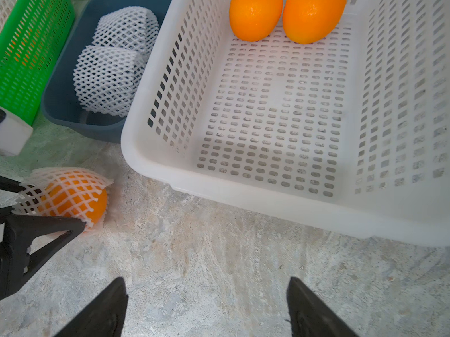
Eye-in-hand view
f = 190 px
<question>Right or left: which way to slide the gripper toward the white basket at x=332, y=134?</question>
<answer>Right, I think.</answer>
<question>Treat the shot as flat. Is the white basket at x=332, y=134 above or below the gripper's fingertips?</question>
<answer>The white basket at x=332, y=134 appears above the gripper's fingertips in the shot.</answer>
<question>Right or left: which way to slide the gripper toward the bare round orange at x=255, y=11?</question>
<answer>Right, I think.</answer>
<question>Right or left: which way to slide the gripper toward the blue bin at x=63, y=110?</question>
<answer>Left, I think.</answer>
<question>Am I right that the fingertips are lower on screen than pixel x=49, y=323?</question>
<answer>No.</answer>
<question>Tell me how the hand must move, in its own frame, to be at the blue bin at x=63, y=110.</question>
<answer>The hand-frame displacement from the fingertips to the blue bin at x=63, y=110 is 8.5 inches to the left, 1.6 inches up and 9.3 inches forward.</answer>
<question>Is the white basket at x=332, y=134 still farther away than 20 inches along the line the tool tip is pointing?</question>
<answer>No.</answer>
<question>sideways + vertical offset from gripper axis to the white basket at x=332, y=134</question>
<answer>It's 6.4 inches to the right and 0.9 inches up in the gripper's frame.</answer>
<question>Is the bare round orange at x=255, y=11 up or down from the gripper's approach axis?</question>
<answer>It's up.</answer>
